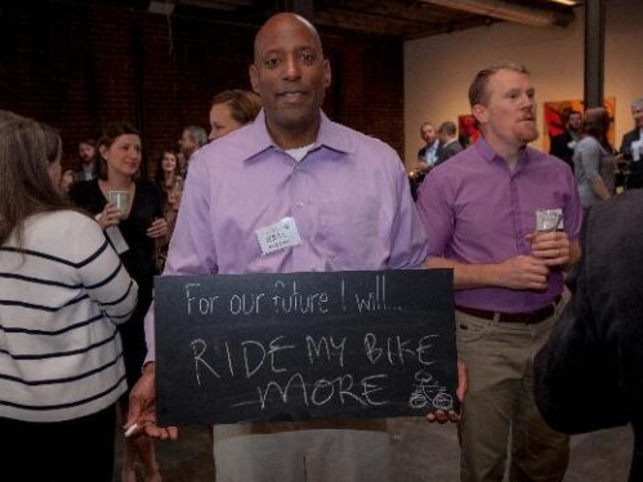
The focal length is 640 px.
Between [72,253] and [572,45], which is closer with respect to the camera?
[72,253]

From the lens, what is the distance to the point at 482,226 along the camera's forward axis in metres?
2.19

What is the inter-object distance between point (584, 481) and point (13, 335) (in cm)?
253

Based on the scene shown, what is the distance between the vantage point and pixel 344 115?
11540 millimetres

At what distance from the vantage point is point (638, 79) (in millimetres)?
9755

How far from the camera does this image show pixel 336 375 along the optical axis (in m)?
1.40

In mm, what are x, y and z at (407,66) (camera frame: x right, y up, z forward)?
(1704, 3454, 12671)

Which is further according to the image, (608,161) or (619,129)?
(619,129)

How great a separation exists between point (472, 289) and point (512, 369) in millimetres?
291

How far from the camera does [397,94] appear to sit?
1265 centimetres

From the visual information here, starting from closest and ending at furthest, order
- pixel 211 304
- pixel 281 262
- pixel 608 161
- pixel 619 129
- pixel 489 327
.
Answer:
pixel 211 304, pixel 281 262, pixel 489 327, pixel 608 161, pixel 619 129

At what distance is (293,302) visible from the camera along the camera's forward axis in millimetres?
1393

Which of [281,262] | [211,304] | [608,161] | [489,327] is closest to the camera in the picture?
[211,304]

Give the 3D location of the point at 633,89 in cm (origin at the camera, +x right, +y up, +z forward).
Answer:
(471, 229, 982)

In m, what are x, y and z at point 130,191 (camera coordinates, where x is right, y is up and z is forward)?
(-0.89, 0.23, 2.94)

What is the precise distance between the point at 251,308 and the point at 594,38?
7236 mm

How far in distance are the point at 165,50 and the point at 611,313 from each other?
923 centimetres

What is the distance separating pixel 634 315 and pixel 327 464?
106 cm

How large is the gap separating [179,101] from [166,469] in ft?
23.3

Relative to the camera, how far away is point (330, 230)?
162 centimetres

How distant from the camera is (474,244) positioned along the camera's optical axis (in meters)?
2.21

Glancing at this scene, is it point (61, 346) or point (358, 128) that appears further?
point (358, 128)

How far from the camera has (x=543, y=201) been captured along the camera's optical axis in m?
2.23
